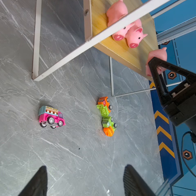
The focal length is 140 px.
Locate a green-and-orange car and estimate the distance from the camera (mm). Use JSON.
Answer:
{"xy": [109, 126], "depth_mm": 399}

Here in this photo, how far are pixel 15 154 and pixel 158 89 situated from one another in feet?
0.86

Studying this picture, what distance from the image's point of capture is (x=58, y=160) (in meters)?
0.28

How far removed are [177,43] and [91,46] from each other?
0.80 m

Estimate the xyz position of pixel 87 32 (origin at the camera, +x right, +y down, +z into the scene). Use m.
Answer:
(-0.014, -0.076, 0.168)

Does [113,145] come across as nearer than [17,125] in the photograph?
No

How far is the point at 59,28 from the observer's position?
1.109 ft

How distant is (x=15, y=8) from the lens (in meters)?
0.26

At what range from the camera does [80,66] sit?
0.38 m

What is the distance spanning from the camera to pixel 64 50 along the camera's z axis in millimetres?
340

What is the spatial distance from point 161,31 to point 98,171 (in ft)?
2.56

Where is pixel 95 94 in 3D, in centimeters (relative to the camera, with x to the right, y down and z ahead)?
(-1.1, -1.0, 40.8)

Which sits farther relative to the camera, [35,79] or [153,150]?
[153,150]

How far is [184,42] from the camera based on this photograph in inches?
30.68

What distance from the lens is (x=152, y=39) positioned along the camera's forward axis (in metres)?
0.38

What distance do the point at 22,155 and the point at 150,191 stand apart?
0.744ft

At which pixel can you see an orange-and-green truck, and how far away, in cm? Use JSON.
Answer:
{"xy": [104, 106], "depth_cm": 39.6}

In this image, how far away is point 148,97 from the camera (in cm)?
76.2
